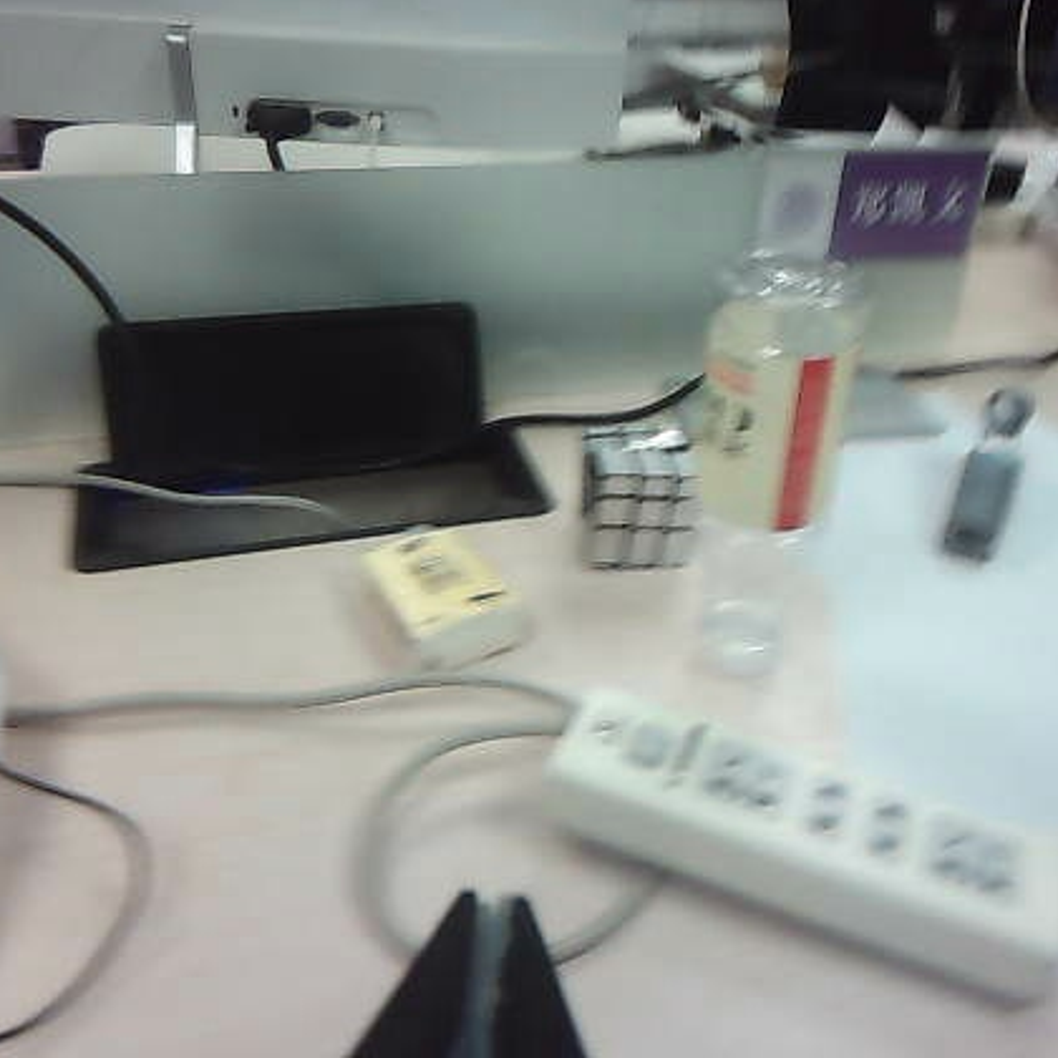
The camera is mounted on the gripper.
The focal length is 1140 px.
[request] For this image, determine the depth of the mirrored cube near (638, 494).
[reply] 60.8 centimeters
[request] Give your best guess for how wide the small yellowish box near (437, 595) is.
[reply] 5.7 centimeters
[request] What distance is the power strip near (809, 822) from the camera at?
[reply] 42.8 centimeters
[request] Which one is more distant from the lens: the black tray near (293, 442) or the small yellowish box near (437, 595)?
[reply] The black tray
